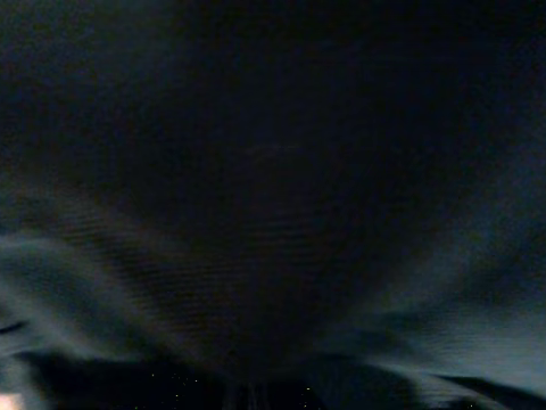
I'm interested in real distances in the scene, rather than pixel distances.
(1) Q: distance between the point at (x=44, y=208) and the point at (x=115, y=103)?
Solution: 29 mm.
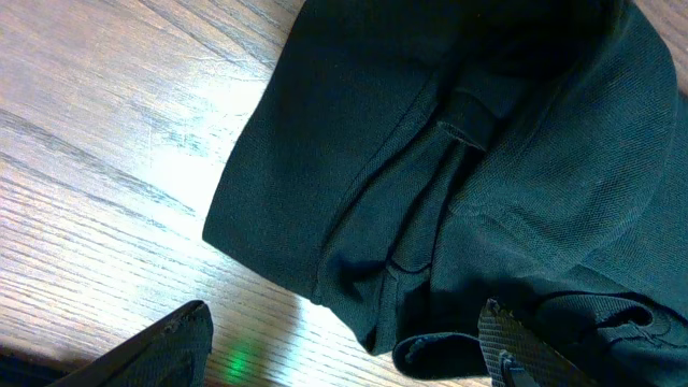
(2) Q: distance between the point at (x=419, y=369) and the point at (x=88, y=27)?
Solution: 218 mm.
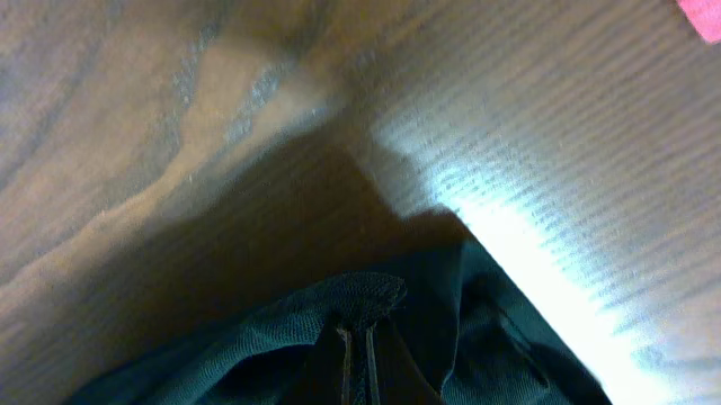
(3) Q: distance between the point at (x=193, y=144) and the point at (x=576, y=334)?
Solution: 185 mm.
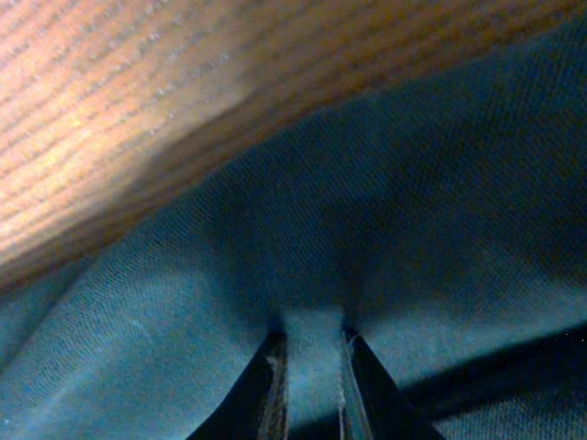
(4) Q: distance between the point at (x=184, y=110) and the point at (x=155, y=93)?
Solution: 8 mm.
